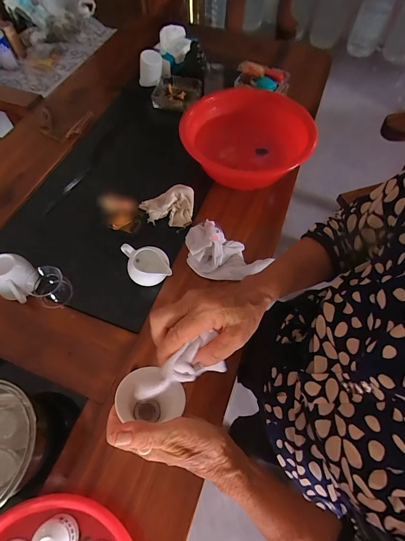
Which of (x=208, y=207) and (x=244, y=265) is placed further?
(x=208, y=207)

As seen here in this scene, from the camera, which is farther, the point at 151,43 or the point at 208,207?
the point at 151,43

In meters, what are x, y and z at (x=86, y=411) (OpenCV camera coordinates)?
(-0.189, 0.228, 0.466)

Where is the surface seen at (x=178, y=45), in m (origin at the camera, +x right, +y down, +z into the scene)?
(-0.073, -0.691, 0.881)

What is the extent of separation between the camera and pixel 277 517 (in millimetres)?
240

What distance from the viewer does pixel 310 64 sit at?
3.350 feet

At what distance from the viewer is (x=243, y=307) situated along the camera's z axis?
28.0 cm

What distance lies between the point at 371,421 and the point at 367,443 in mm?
19

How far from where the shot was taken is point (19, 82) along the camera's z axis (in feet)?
3.841

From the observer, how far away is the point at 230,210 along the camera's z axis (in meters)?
0.648

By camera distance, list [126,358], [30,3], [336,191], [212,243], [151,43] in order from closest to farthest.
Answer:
[126,358] → [212,243] → [151,43] → [30,3] → [336,191]

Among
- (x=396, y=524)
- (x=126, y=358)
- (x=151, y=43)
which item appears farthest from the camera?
(x=151, y=43)

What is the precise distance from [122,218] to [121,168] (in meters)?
0.173

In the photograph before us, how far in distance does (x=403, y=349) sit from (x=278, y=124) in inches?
25.60

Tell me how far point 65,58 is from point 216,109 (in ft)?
3.120

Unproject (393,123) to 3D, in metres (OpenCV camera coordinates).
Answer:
(0.602, -0.463, 0.903)

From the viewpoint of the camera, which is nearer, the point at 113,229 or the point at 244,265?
the point at 244,265

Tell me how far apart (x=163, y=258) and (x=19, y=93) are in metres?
0.850

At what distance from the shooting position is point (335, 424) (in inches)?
11.21

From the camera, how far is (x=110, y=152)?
0.693 meters

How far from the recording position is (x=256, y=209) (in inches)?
25.86

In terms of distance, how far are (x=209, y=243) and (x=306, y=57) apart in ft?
2.994

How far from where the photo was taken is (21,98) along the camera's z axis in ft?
3.044
